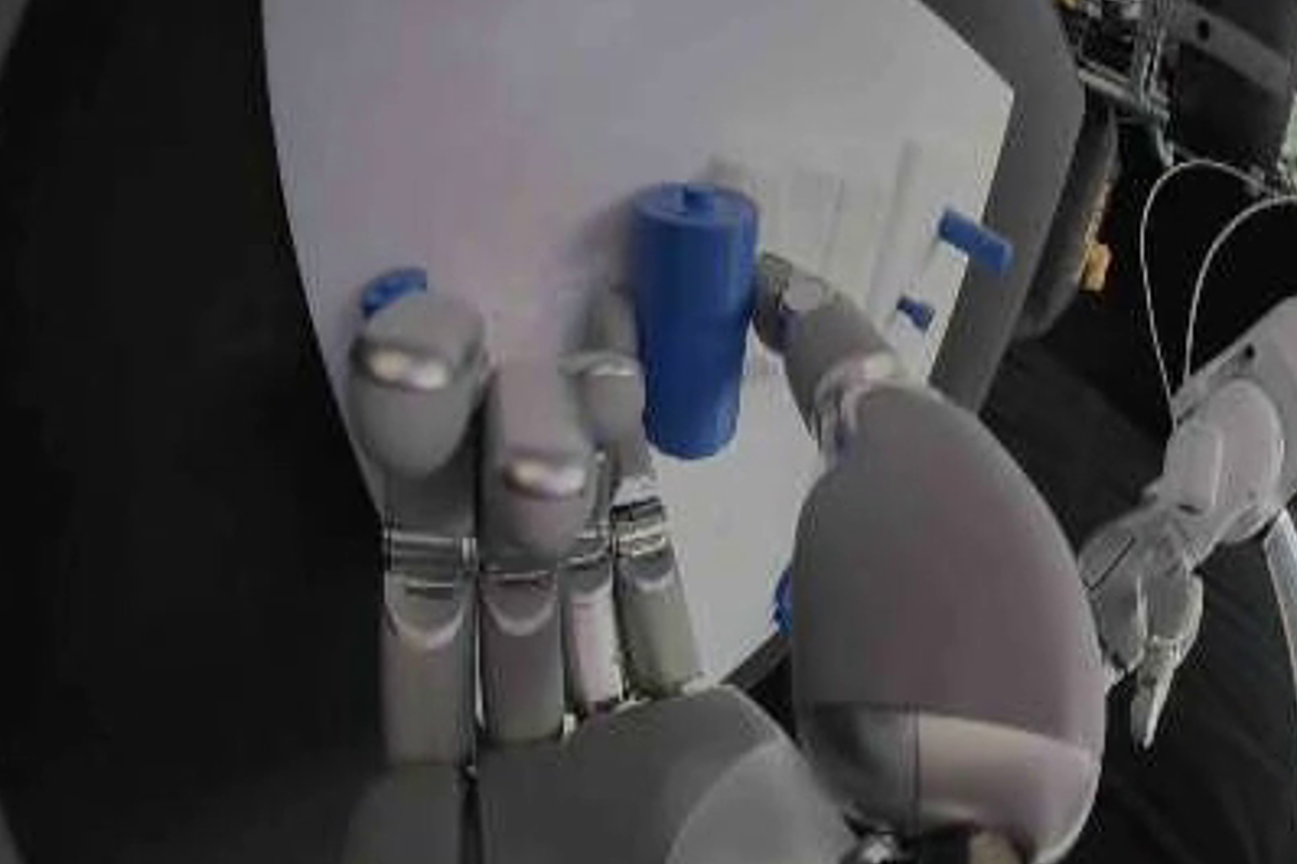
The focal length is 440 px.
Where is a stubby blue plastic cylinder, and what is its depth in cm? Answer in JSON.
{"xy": [695, 246], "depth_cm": 9.8}
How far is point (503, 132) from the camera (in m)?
0.080
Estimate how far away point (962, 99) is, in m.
0.181
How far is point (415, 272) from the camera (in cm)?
7.9
